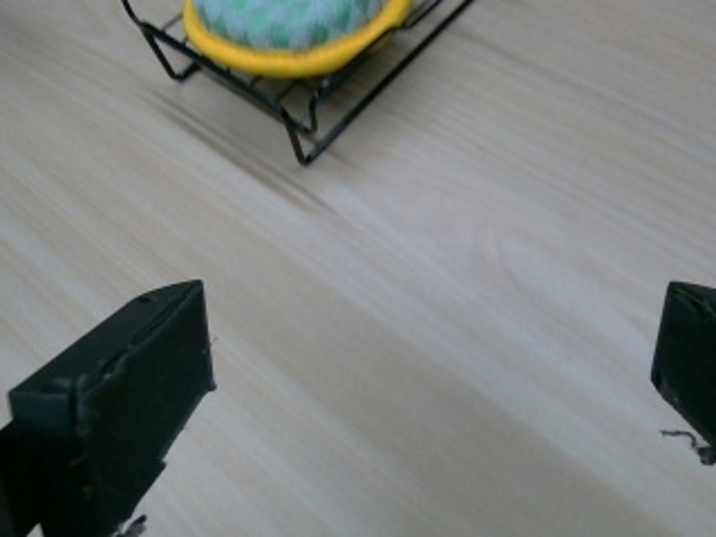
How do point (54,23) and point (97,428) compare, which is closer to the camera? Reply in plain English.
Point (97,428) sits closer.
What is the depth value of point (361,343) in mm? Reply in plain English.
Maybe 223mm.
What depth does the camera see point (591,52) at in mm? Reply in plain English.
Roughly 280mm from the viewpoint.
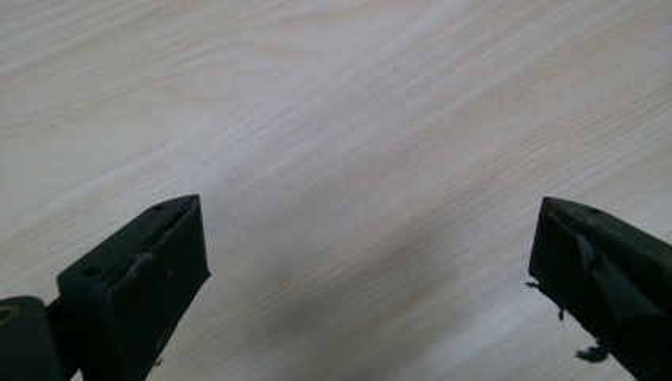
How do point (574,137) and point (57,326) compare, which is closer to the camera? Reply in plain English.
Point (57,326) sits closer.
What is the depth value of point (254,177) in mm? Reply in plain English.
Maybe 134mm.
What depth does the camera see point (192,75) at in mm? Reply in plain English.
Roughly 144mm from the viewpoint.
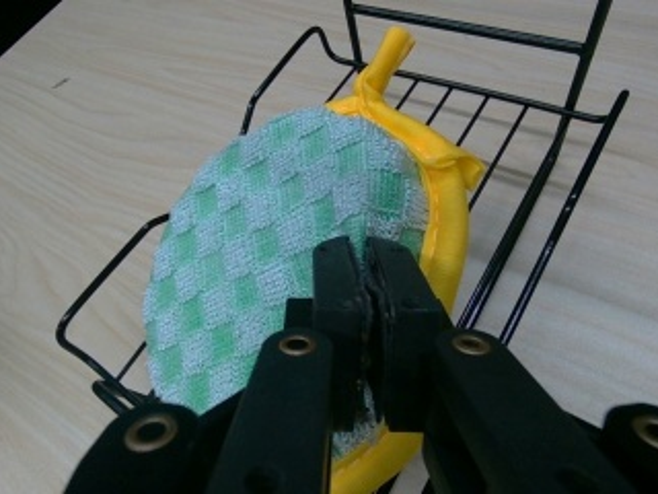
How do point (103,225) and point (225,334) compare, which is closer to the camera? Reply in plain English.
Point (225,334) sits closer.
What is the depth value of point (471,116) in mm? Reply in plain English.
Maybe 242mm.
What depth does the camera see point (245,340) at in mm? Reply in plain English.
Roughly 128mm from the viewpoint.
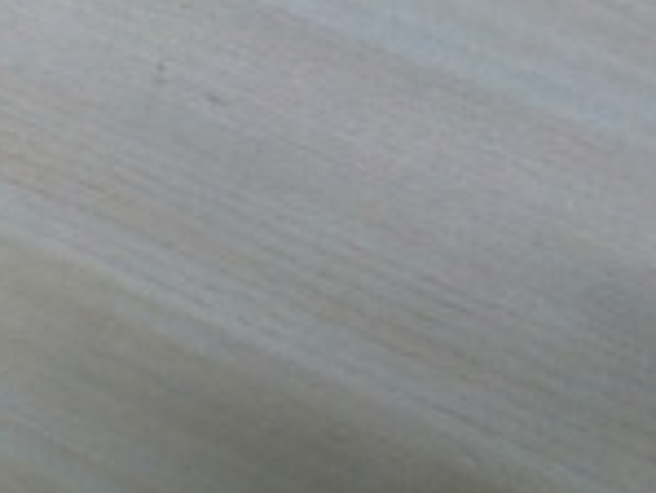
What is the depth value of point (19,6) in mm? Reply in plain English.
Maybe 153mm.
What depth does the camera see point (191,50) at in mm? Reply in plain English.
Roughly 151mm from the viewpoint.
